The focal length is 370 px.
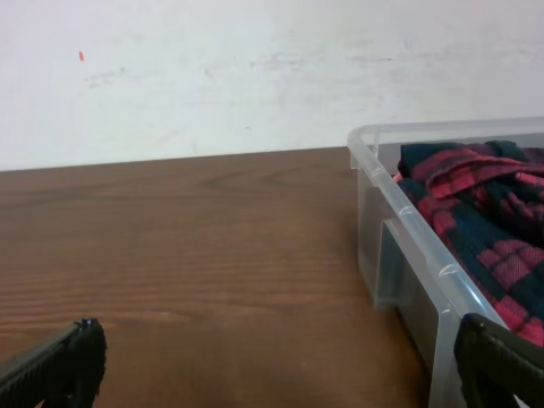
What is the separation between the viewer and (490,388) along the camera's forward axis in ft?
0.269

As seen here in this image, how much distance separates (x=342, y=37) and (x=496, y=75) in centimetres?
27.9

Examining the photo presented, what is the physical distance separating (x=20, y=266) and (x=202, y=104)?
32.9 cm

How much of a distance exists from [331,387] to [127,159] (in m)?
0.485

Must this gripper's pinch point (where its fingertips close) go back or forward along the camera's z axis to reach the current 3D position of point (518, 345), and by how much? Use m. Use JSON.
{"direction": "back", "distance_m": 0.022}

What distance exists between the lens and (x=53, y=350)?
0.245 ft

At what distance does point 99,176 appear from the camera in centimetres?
56.4

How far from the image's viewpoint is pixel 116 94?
1.794ft

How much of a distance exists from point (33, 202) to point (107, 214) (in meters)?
0.123

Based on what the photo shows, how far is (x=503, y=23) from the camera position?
1.868 ft

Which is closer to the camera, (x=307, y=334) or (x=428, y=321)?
(x=428, y=321)

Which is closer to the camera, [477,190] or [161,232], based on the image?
[477,190]

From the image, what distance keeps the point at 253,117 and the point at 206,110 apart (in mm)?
74

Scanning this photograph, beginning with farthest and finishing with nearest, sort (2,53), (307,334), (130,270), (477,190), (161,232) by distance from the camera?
(2,53), (161,232), (130,270), (307,334), (477,190)

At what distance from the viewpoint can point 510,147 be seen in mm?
260

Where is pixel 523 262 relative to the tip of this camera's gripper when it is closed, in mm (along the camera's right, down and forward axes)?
(127, -5, 88)

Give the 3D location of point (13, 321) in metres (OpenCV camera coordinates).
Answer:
(-0.225, 0.102, 0.316)

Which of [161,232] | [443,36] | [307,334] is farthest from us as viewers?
[443,36]

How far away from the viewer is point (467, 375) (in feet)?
0.293

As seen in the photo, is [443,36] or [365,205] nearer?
[365,205]

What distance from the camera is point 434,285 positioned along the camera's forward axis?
16.9 cm

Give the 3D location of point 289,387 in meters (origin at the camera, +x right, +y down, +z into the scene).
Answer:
(0.012, 0.129, 0.258)

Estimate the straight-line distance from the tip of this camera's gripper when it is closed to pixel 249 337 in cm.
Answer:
21.6

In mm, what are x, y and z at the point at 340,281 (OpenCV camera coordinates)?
(65, 74, 349)

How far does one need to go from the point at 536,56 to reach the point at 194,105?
56.6cm

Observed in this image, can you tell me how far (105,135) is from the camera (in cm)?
57.5

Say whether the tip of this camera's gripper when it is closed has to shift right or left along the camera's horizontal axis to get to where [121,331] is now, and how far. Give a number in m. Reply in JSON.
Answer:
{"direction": "left", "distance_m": 0.124}
